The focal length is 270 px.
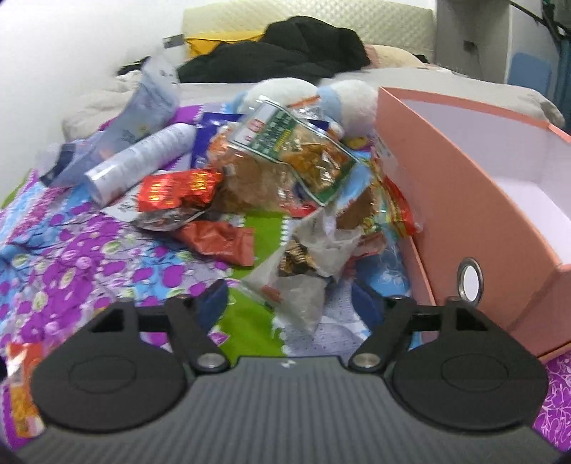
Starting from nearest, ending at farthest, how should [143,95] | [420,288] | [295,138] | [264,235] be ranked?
[420,288]
[264,235]
[295,138]
[143,95]

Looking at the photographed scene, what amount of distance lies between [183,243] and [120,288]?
80 mm

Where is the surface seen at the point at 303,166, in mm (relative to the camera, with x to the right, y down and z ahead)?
(16, -60, 288)

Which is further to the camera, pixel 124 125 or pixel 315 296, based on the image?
pixel 124 125

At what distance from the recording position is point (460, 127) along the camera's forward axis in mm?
298

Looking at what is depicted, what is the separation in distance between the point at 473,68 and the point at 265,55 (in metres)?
1.89

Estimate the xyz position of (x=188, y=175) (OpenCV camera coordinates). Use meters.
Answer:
(-0.115, -0.052, 0.287)

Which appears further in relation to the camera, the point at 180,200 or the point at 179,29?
the point at 179,29

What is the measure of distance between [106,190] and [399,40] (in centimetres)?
197.9

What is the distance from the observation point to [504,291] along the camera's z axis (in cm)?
7.9

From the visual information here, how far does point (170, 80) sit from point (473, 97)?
73.0 cm

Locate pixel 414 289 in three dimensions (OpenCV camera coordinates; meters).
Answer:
(0.095, 0.052, 0.180)

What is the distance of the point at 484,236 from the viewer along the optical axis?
0.10 meters

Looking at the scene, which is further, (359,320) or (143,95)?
(143,95)

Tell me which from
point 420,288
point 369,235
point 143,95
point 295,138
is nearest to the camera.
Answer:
point 420,288

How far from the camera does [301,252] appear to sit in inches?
7.15

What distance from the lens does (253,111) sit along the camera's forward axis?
296 mm

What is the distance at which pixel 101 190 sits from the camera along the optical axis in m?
0.30

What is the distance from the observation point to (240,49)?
24.90 inches

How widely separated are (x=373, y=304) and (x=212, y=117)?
342mm

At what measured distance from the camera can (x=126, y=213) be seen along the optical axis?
0.955ft

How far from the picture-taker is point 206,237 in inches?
9.49

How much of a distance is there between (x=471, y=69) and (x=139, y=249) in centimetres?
238.0
